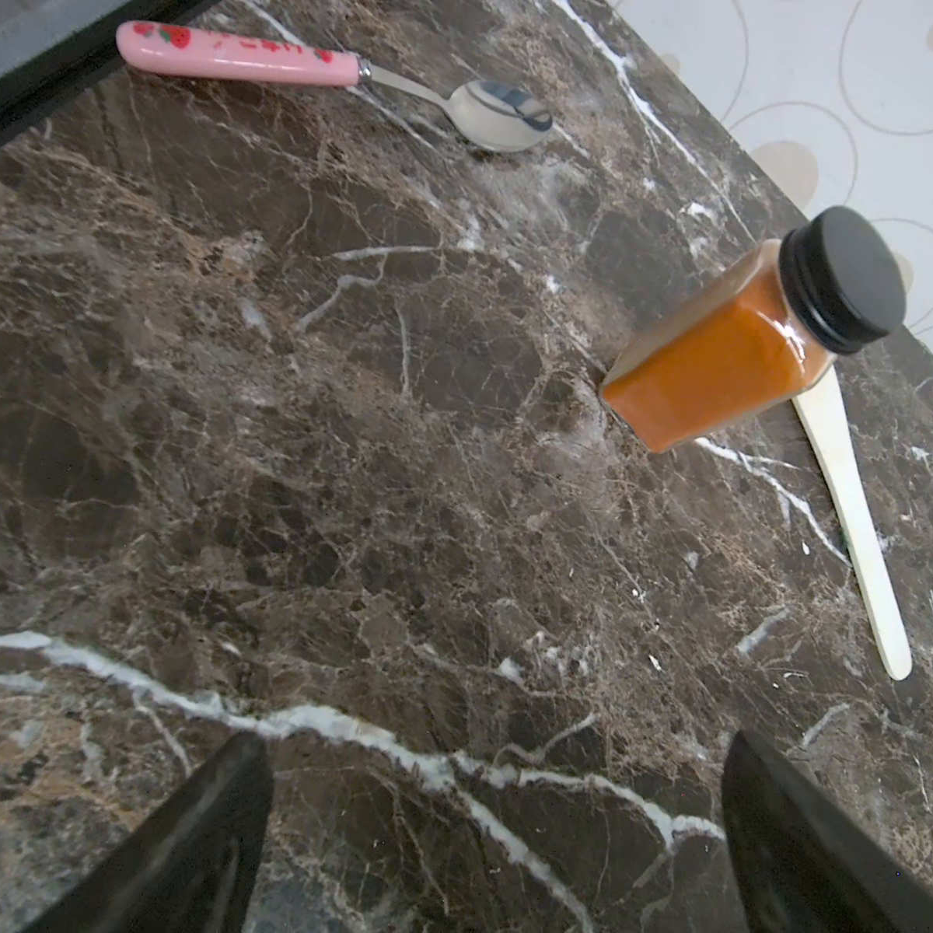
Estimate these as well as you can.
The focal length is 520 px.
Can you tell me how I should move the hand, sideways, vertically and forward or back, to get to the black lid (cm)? You'd move 10.4 centimeters right, 6.6 centimeters up and 10.2 centimeters forward.
